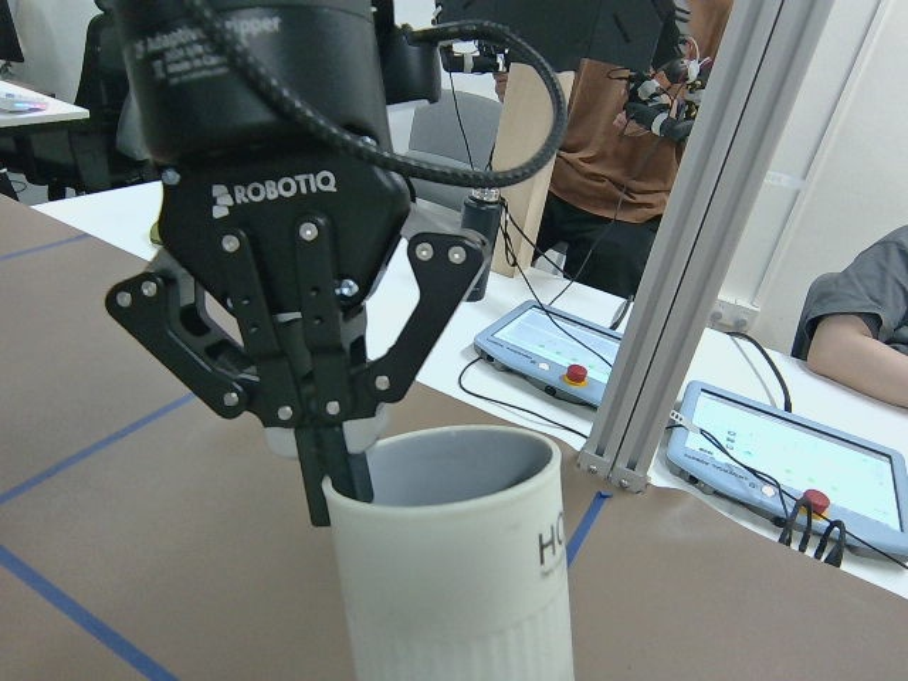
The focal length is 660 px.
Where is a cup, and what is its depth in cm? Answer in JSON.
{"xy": [451, 563], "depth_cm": 19.3}
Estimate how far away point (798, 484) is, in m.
0.824
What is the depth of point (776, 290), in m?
2.341
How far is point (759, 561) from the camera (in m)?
0.590
